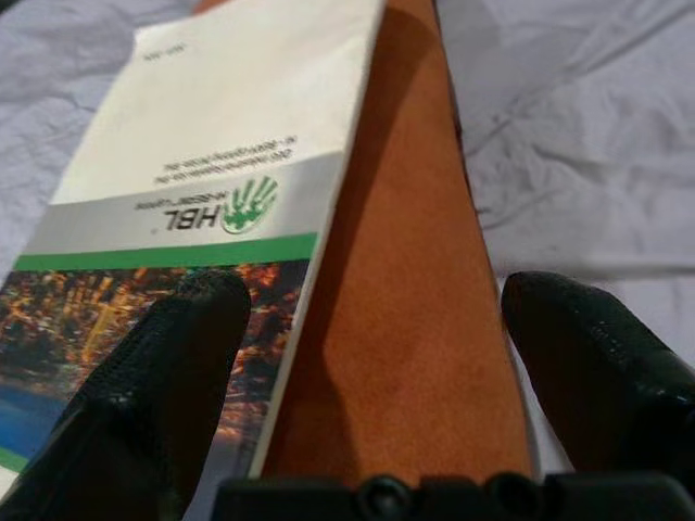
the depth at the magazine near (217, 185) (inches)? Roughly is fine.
7 inches
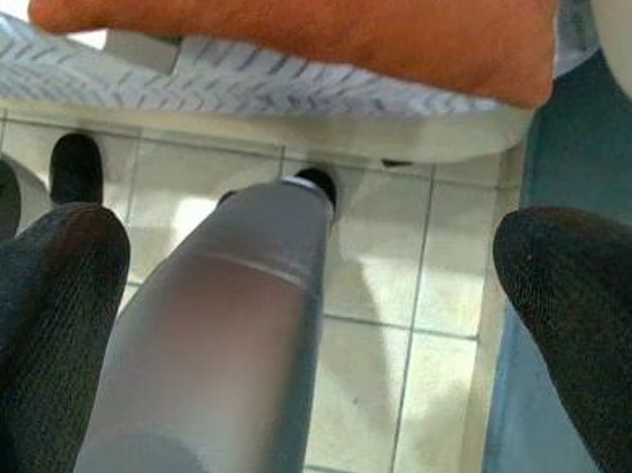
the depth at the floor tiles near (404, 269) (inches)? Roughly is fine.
31 inches
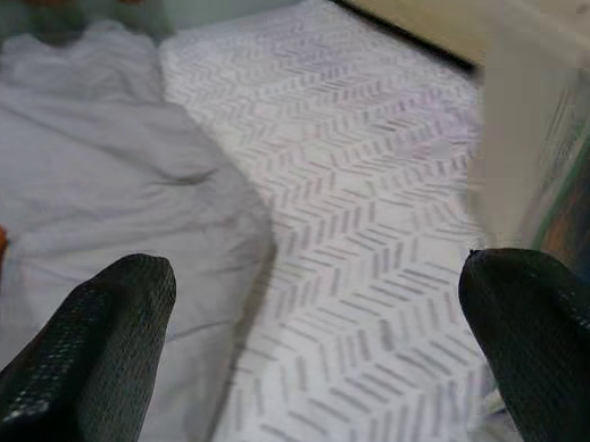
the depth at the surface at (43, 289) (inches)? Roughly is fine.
17 inches
